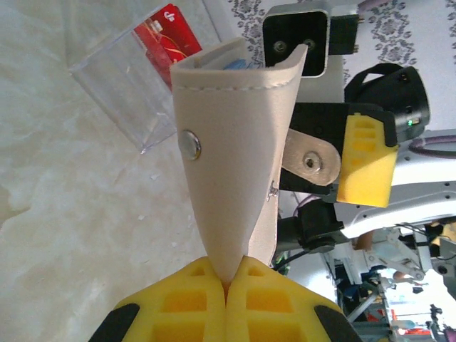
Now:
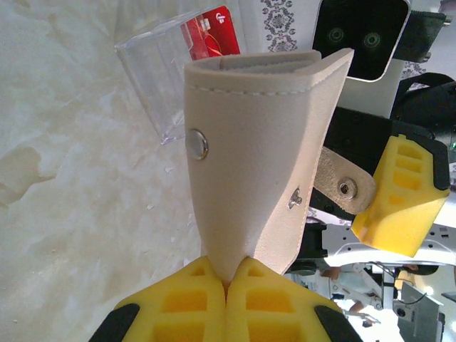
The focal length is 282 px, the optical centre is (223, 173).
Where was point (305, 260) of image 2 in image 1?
[322, 236]
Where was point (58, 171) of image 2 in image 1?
[32, 201]
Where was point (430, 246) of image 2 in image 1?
[447, 197]
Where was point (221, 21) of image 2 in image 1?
[172, 19]
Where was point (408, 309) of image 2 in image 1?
[449, 265]
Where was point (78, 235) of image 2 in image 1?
[66, 259]
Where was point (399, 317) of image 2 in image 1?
[442, 275]
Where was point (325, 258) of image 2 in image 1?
[342, 230]
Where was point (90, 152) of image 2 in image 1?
[64, 176]
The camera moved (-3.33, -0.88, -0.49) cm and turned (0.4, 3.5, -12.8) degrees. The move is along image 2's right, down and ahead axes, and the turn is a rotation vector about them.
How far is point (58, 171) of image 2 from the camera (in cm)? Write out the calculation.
Same point in image 1: (32, 201)
Lens distortion: small
Corrected for the turn = (32, 201) rotated by (-0.4, -3.5, 12.8) degrees = (4, 157)
Disparity in x = 4 − 58 = -54 px
Pixels from centre = 4 − 223 = -219 px
Depth = (focal length × move right − pixels from centre × move ahead) / disparity = (282 × (-3.33) − (-219) × (-0.49)) / (-54) = (-939.06 − 107.31) / (-54) = -1046.37 / (-54) = 19.4 cm
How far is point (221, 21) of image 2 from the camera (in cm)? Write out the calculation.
Same point in image 1: (172, 19)
Lens distortion: small
Corrected for the turn = (172, 19) rotated by (-0.4, -3.5, 12.8) degrees = (190, 11)
Disparity in x = 190 − 221 = -31 px
Pixels from centre = 190 − 223 = -33 px
Depth = (focal length × move right − pixels from centre × move ahead) / disparity = (282 × (-3.33) − (-33) × (-0.49)) / (-31) = (-939.06 − 16.17) / (-31) = -955.23 / (-31) = 30.8 cm
